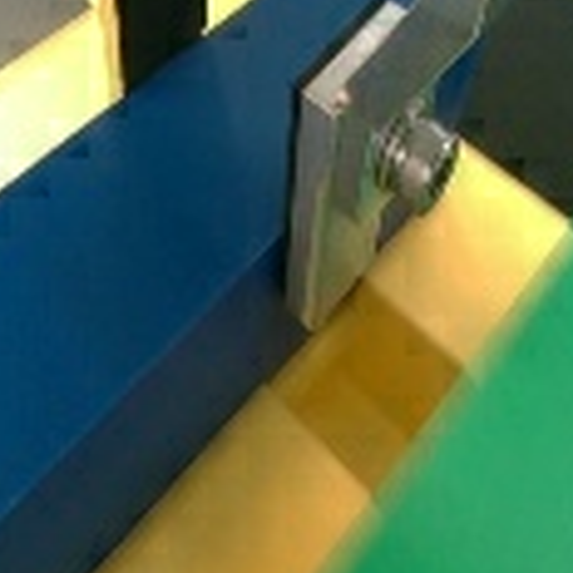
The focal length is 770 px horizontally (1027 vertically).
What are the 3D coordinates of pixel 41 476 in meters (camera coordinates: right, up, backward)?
(-0.032, -0.019, -0.097)

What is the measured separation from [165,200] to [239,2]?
0.11 metres

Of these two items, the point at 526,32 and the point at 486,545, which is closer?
the point at 486,545

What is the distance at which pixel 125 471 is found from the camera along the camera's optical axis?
0.12 meters

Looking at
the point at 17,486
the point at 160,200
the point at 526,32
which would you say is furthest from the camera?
the point at 526,32

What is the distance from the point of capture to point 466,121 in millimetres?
276

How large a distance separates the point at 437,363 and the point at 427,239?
0.03m

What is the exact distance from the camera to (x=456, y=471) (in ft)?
0.39

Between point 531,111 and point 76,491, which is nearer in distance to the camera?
point 76,491

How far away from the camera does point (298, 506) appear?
142mm

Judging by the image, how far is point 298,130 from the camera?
0.11 metres

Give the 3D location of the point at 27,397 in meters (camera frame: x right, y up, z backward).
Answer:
(-0.036, -0.012, -0.104)

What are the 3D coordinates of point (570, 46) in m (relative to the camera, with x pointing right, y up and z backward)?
(0.086, 0.054, -0.251)

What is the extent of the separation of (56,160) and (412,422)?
0.09 meters

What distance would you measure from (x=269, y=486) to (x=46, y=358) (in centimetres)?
5.2

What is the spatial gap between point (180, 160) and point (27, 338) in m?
0.04

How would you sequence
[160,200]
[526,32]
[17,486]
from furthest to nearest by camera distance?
[526,32] > [160,200] > [17,486]

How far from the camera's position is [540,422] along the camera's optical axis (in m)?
0.13

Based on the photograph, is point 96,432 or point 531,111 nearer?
point 96,432

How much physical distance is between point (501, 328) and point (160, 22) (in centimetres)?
8.7

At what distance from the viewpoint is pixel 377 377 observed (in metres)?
0.18

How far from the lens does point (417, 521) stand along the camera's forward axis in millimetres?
114

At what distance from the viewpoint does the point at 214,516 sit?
0.14 metres
